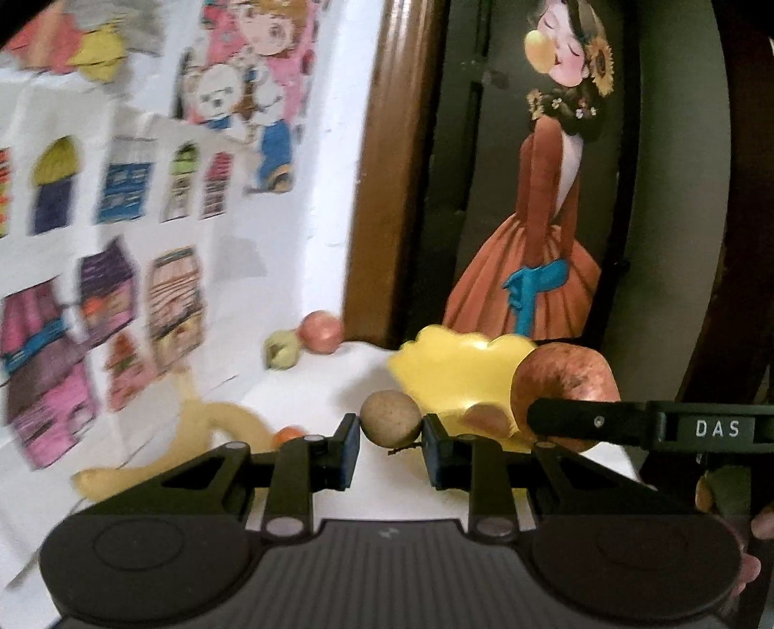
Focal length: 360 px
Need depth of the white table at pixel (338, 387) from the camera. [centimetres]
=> 45.4 cm
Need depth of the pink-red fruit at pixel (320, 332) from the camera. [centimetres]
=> 51.2 cm
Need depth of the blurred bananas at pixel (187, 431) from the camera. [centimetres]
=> 26.1 cm
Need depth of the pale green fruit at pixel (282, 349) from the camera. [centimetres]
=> 45.3 cm
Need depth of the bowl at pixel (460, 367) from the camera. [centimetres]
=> 40.1 cm
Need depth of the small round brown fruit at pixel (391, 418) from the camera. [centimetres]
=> 13.8 cm
